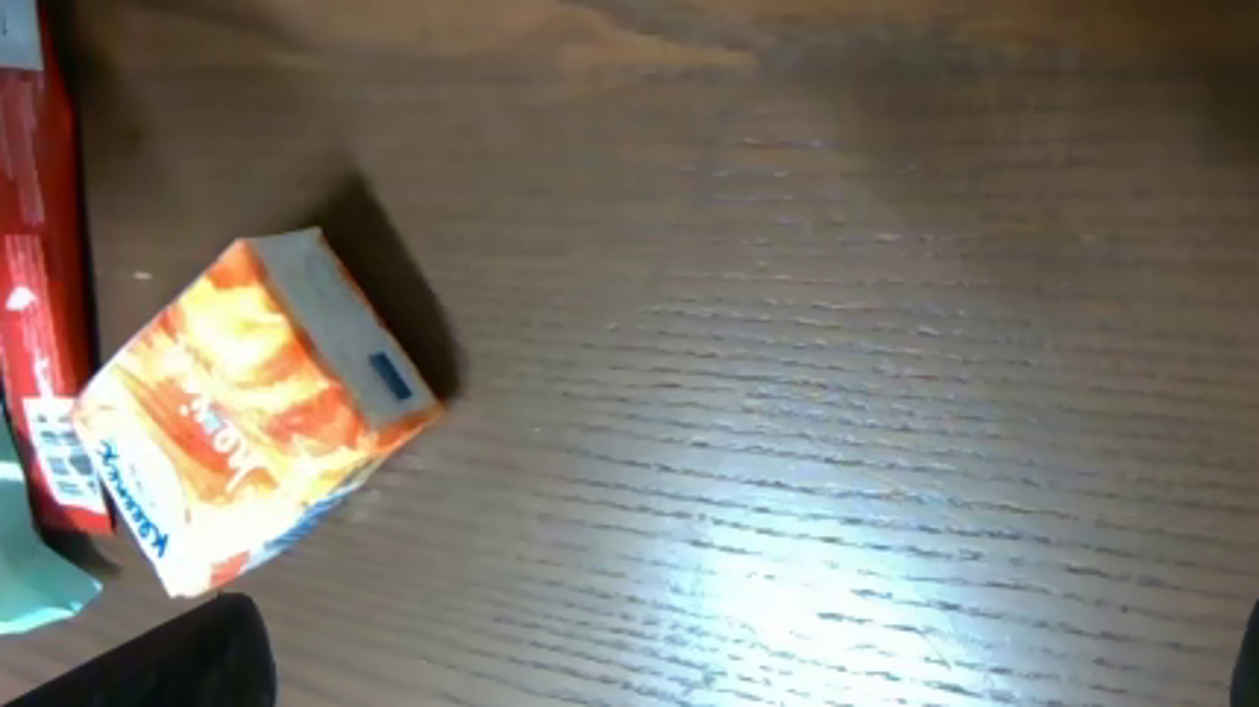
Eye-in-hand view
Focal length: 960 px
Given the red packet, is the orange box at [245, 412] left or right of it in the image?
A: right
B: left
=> A
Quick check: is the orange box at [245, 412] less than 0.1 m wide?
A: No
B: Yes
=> B
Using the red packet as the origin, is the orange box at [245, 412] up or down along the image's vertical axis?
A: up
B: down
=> B
